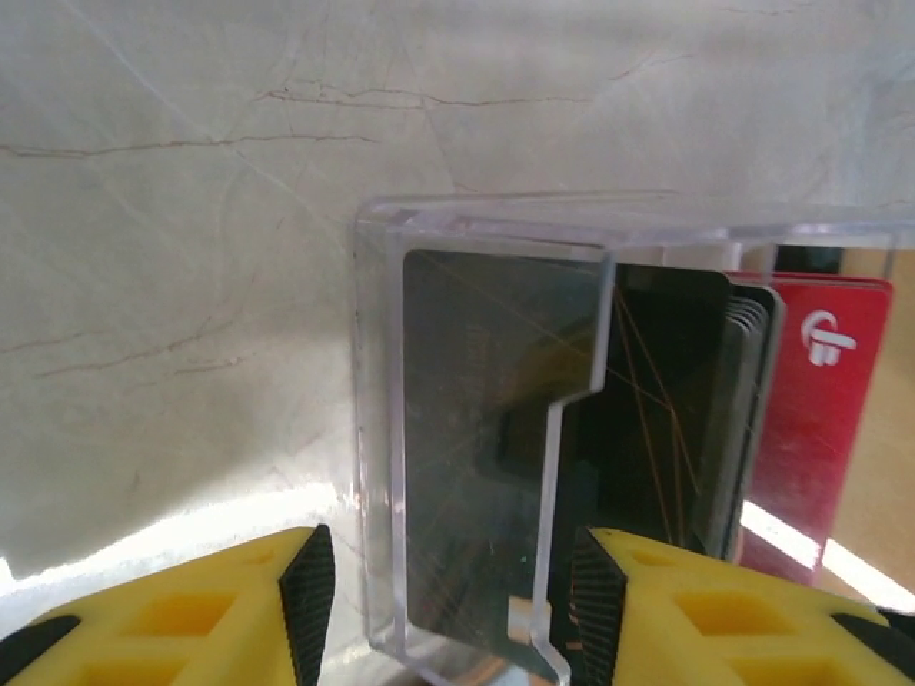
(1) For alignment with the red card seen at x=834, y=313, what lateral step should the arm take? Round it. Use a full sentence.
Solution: With respect to the gripper tips, the lateral displacement of the red card seen at x=834, y=313 is 7 cm to the right.
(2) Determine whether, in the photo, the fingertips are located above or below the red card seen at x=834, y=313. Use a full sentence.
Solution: In the photo, the fingertips are below the red card seen at x=834, y=313.
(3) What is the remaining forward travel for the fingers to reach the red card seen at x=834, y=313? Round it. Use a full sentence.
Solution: Depth-wise, along the approach, the red card seen at x=834, y=313 lies in front of the fingers by 3 cm.
